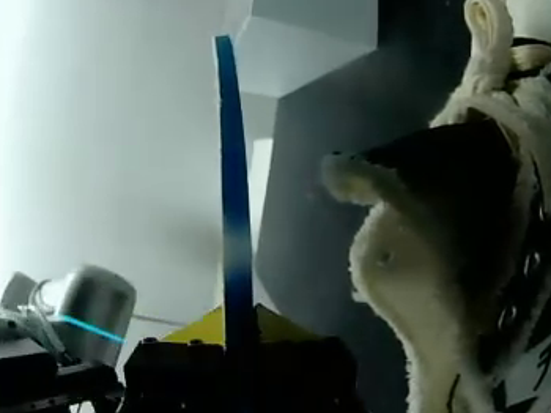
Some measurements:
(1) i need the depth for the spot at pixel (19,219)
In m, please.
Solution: Roughly 1.256 meters
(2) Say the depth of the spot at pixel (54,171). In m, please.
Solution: Roughly 1.273 meters
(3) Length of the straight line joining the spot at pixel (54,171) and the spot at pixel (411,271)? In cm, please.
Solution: Roughly 156.7 centimeters
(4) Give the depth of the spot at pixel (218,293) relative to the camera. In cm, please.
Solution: Roughly 155.1 centimeters
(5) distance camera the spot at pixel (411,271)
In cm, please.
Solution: Roughly 13.9 centimeters
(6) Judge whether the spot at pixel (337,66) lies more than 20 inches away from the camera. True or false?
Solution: False
